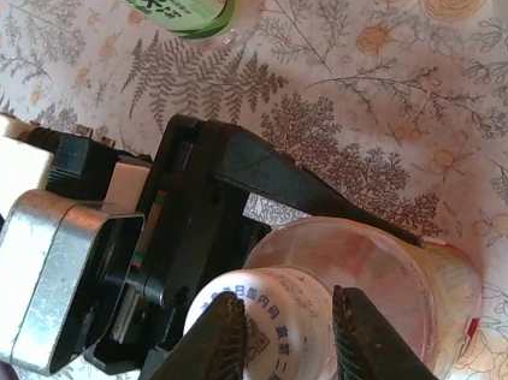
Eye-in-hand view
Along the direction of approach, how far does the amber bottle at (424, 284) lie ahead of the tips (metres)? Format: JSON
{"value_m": 0.028}

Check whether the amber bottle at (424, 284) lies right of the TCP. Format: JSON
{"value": true}

